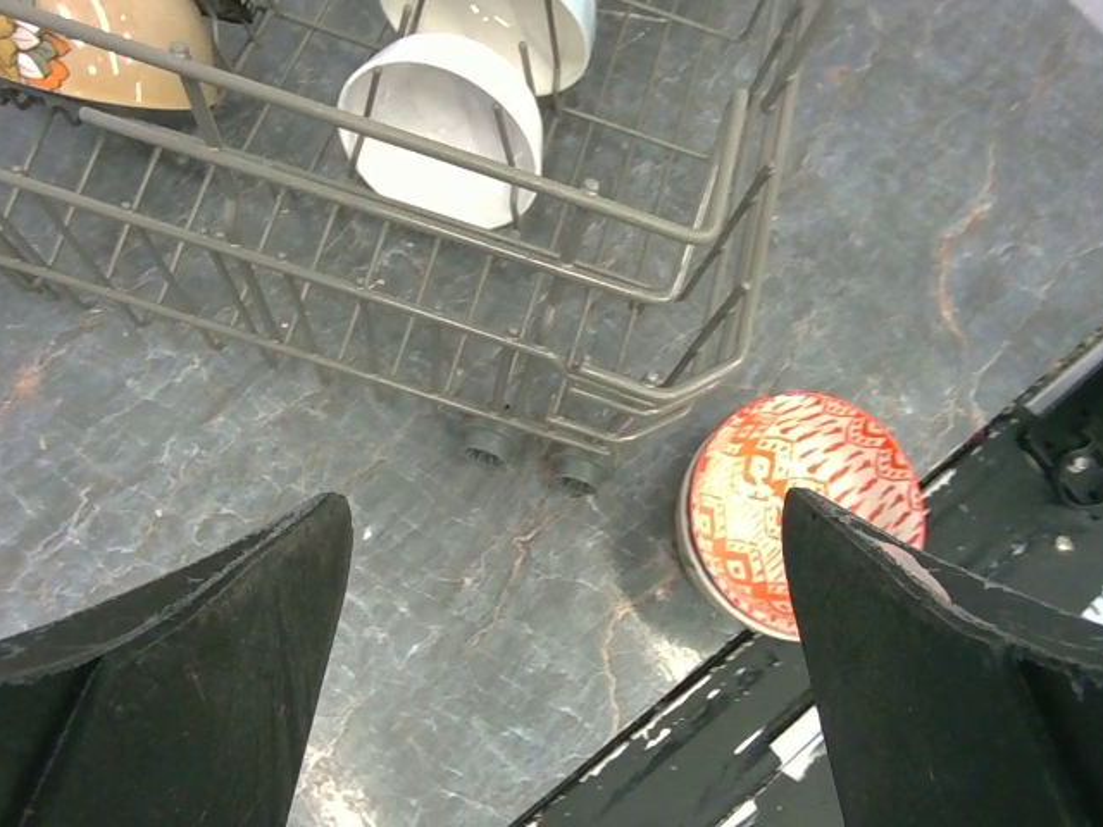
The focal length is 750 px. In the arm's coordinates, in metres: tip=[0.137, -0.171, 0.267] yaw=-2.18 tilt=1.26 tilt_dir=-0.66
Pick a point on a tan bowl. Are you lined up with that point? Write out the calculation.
Tan bowl: pixel (16, 50)
Spot straight below the gripper: (496, 630)
Error right in the image ~ -0.229 m
Error up in the image ~ 0.240 m
Image right, in the arm's axes = (cos(yaw), sin(yaw)) = (cos(-2.18), sin(-2.18)) = (-0.572, -0.820)
Image up, in the arm's axes = (-sin(yaw), cos(yaw)) = (0.820, -0.572)
Move = error right * image right + error up * image up = -0.229 * (-0.572, -0.820) + 0.240 * (0.820, -0.572) = (0.328, 0.051) m
Target = tip + move = (0.137, -0.171) + (0.328, 0.051) = (0.465, -0.120) m
Length of the move = sqrt(0.328**2 + 0.051**2) = 0.332 m
Lined up (within 0.02 m)? 0.332 >= 0.02, so no
